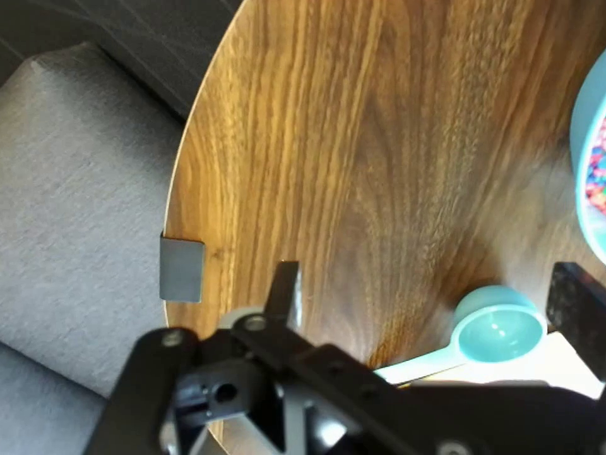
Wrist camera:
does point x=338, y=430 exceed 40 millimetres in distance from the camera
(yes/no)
yes
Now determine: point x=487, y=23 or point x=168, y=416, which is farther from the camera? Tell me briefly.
Point x=487, y=23 is further.
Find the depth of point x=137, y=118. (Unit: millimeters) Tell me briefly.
Depth: 1064 millimetres.
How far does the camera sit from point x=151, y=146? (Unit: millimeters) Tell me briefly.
About 1050 millimetres from the camera.
